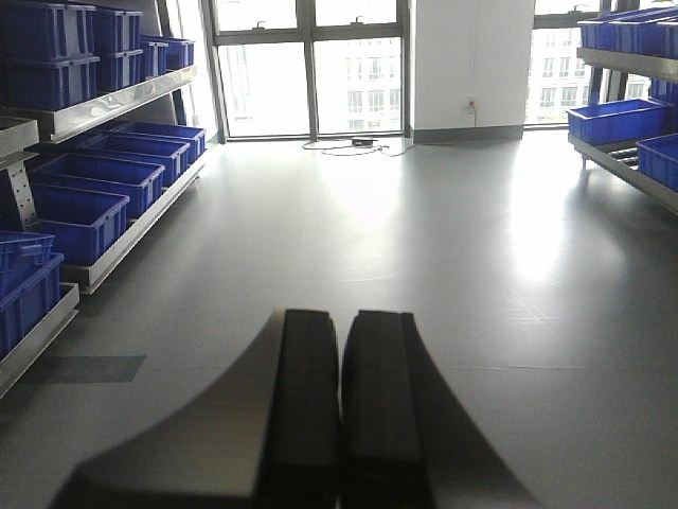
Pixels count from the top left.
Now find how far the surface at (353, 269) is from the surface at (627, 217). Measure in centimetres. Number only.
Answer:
144.3
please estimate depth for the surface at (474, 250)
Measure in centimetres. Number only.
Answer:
232.6
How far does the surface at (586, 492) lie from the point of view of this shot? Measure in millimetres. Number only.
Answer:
1164
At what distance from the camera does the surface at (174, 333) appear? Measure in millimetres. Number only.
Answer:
1852
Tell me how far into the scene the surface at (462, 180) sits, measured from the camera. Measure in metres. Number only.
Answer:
3.281
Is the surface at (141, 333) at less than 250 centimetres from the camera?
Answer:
yes
